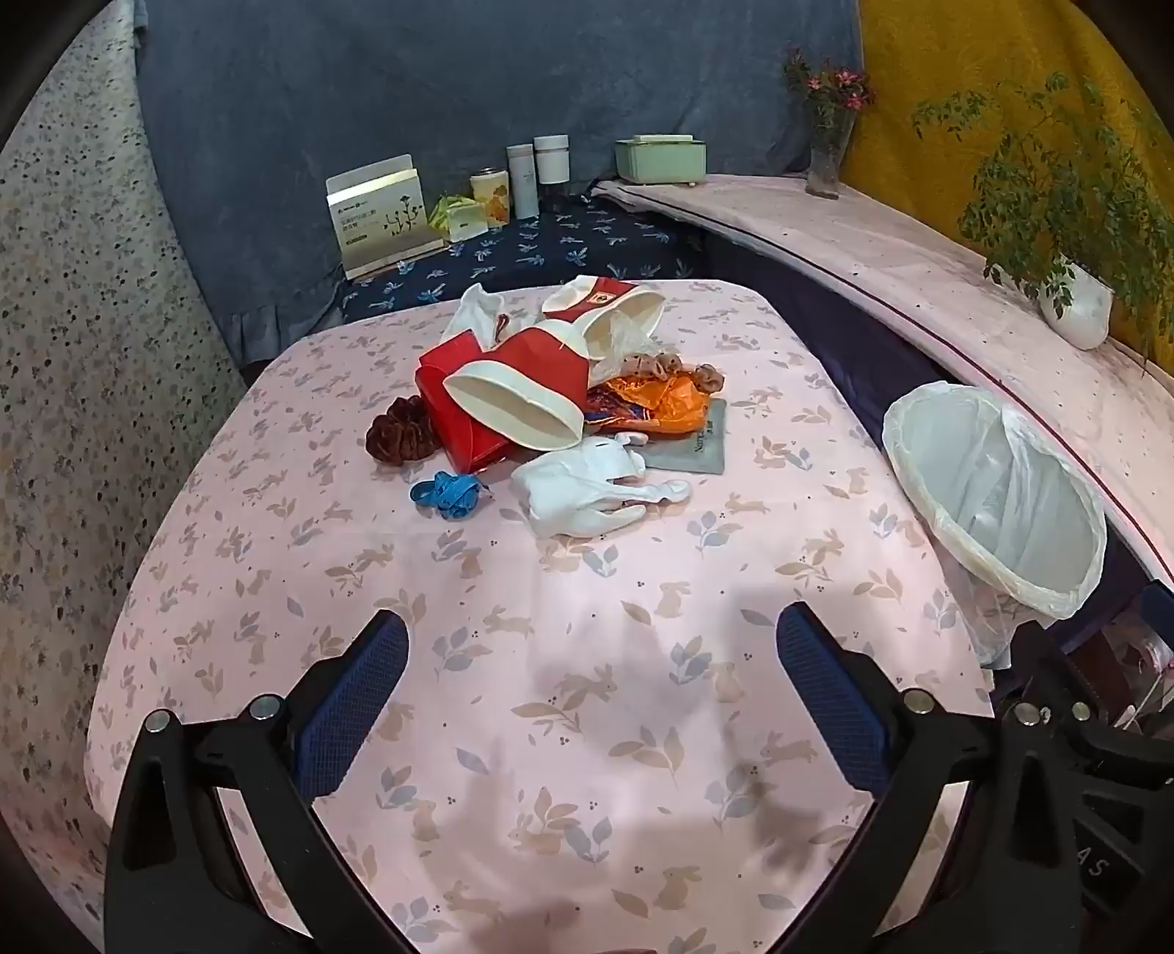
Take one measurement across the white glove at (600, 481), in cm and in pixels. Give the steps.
Physical span ≈ 5.9 cm
Edges: (583, 439), (619, 528)
Apparent span = √((619 − 583)² + (528 − 439)²) = 96 px
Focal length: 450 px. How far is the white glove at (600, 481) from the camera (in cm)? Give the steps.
Depth = focal length × physical span / apparent span = 450 × 5.9 / 96 = 27.7 cm
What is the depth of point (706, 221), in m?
0.693
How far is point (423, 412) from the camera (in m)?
0.349
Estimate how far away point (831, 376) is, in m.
0.739
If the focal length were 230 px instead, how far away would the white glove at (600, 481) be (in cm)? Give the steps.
Depth = focal length × physical span / apparent span = 230 × 5.9 / 96 = 14.1 cm
